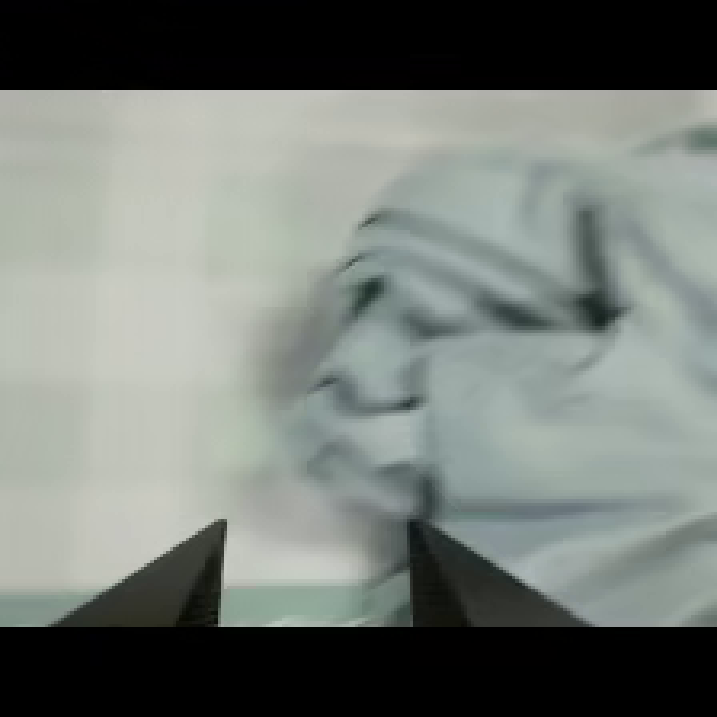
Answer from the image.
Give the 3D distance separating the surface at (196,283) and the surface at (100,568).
11.3 cm
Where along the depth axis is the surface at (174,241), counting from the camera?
27.1 cm
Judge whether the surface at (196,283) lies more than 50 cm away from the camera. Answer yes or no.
No
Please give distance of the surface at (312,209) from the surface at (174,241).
5.3 cm
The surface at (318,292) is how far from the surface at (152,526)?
11.0 cm
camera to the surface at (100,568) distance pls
27.5 cm
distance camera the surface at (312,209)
27.6 cm
